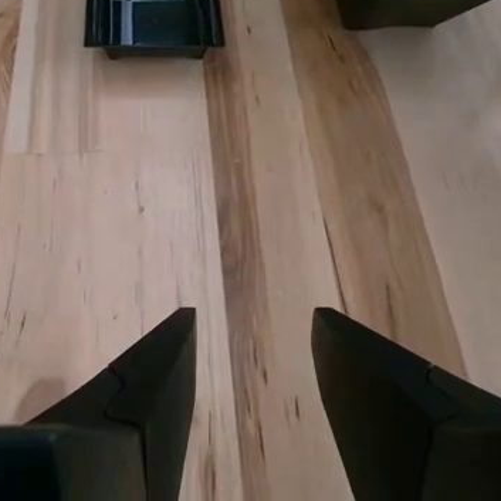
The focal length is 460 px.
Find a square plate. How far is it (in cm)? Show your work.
Location: (153, 19)
Edge pixels: (85, 24), (220, 24)
Apparent span = 220 - 85 = 135 px
Physical span ≈ 6.3 cm
Depth = focal length * physical span / apparent span = 460 * 6.3 / 135 = 21.5 cm
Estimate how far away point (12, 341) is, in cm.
16.2
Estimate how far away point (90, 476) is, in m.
0.041
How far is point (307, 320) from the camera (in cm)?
17.3
